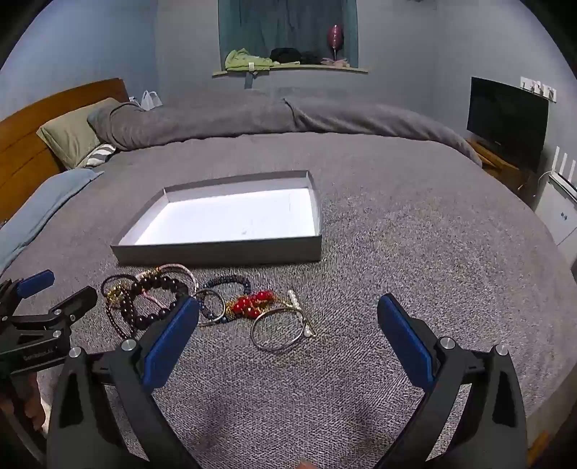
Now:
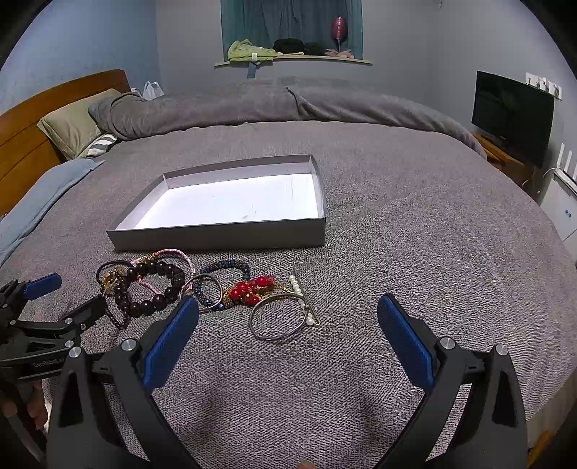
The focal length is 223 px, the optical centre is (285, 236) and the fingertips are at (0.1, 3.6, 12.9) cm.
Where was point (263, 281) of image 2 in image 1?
[263, 295]
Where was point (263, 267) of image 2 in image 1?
[263, 282]
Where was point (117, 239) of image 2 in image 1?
[120, 253]
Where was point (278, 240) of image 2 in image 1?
[276, 256]
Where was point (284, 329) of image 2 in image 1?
[284, 340]
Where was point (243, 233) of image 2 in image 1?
[244, 249]
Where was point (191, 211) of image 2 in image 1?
[192, 225]
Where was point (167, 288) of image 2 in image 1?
[172, 302]
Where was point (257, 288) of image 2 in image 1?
[257, 302]
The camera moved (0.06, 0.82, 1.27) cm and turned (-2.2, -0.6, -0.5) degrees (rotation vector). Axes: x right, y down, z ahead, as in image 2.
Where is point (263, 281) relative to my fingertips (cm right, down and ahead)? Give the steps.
Same point in image 1: (263, 295)
Lens distortion: small
Without the rotation = (263, 295) rotated by (2.2, 0.6, 0.5) degrees = (265, 286)
Disparity in y = 286 - 281 = 5 px, too small to triangulate
Depth: about 19.2 cm
Right of the camera = (x - centre x) * depth / focal length = (263 - 285) * 19.2 / 223 = -1.9 cm
Down from the camera = (y - centre y) * depth / focal length = (281 - 236) * 19.2 / 223 = 3.9 cm
From the fingertips = (right, down, depth) - fingertips = (-1.9, 3.9, 19.2) - (0.1, 3.6, 12.9) = (-2.0, 0.3, 6.3) cm
Would closing now pinch that exact spot? no
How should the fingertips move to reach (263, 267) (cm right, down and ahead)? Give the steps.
Same point in image 1: (263, 282)
Lens distortion: small
Without the rotation = (263, 282) rotated by (2.2, 0.6, 0.5) degrees = (265, 273)
Disparity in y = 273 - 267 = 6 px, too small to triangulate
Depth: about 21.9 cm
Right of the camera = (x - centre x) * depth / focal length = (263 - 285) * 21.9 / 223 = -2.2 cm
Down from the camera = (y - centre y) * depth / focal length = (267 - 236) * 21.9 / 223 = 3.0 cm
From the fingertips = (right, down, depth) - fingertips = (-2.2, 3.0, 21.9) - (0.1, 3.6, 12.9) = (-2.3, -0.6, 9.0) cm
Would closing now pinch that exact spot? no
